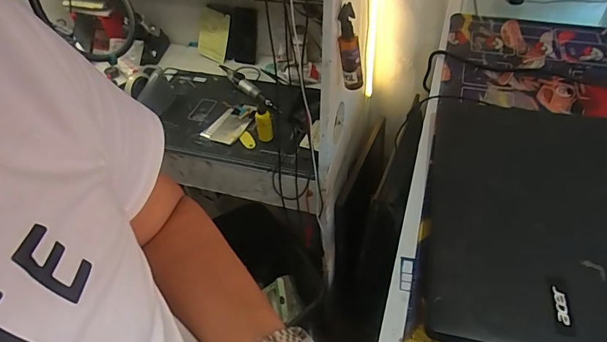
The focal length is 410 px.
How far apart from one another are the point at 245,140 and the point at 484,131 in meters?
0.608

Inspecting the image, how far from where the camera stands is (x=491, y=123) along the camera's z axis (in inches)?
21.48

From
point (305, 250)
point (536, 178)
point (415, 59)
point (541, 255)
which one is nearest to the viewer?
point (541, 255)

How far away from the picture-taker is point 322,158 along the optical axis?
2.909 feet

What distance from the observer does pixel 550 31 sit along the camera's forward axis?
73.8 cm

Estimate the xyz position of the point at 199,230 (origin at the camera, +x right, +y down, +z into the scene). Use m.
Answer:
(-0.097, 0.055, 0.387)

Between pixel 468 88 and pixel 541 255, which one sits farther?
pixel 468 88

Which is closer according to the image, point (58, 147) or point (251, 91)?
point (58, 147)

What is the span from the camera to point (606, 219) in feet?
1.430

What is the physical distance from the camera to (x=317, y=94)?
3.674 feet

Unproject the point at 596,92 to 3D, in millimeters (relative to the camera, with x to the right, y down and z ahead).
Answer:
(450, -120, 617)

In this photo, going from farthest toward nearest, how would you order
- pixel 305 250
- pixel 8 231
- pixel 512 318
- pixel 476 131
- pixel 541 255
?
pixel 305 250 > pixel 476 131 > pixel 541 255 > pixel 512 318 > pixel 8 231

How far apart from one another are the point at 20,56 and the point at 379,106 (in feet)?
3.814

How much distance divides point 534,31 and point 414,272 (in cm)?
57.3

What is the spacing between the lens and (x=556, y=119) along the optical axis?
53.1cm

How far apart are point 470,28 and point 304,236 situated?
2.072 feet

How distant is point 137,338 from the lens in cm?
22.7

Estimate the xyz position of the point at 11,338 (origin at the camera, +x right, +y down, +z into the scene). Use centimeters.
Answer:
(-11.3, 6.5, 16.3)

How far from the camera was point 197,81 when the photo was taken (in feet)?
4.007

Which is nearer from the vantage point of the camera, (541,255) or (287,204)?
(541,255)

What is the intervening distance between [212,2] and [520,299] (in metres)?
1.153

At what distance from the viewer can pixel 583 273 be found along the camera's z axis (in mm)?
398

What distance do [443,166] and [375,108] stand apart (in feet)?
2.580
